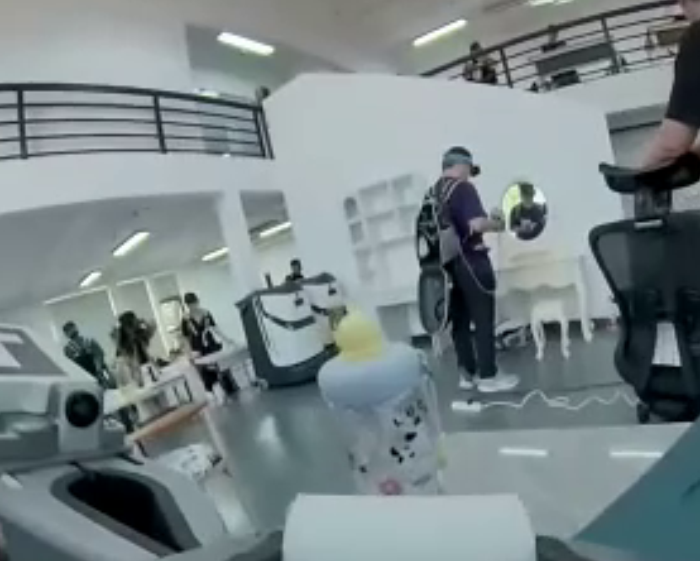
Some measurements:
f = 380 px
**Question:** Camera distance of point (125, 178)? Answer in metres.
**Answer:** about 3.728 m

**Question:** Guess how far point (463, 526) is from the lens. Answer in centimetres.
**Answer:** about 7.7 cm

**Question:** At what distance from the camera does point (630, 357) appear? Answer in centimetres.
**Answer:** about 128.8 cm

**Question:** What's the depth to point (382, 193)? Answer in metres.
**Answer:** about 4.177 m

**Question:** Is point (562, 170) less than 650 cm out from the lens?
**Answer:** yes

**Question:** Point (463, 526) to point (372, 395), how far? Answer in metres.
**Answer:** about 0.197 m

